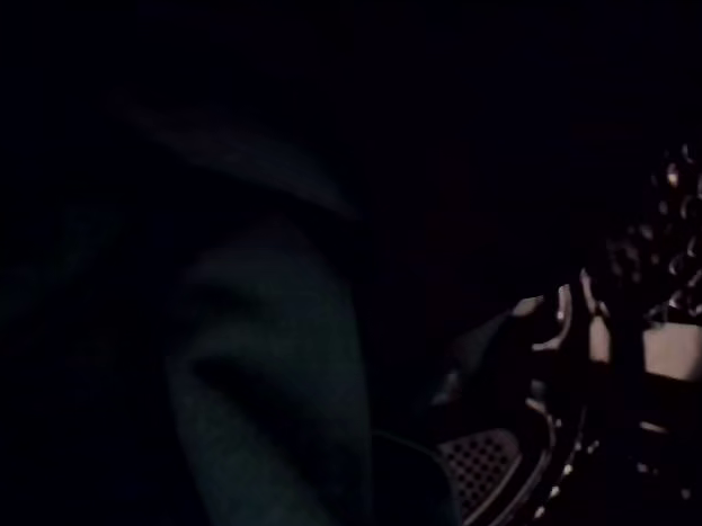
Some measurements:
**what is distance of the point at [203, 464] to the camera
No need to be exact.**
~6 centimeters

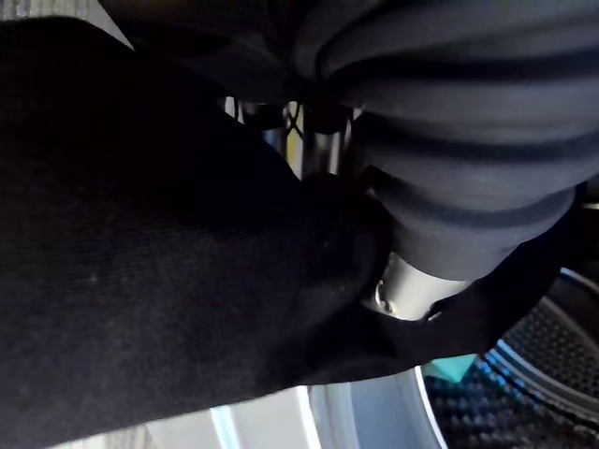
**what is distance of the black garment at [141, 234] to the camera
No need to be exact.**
~6 centimeters

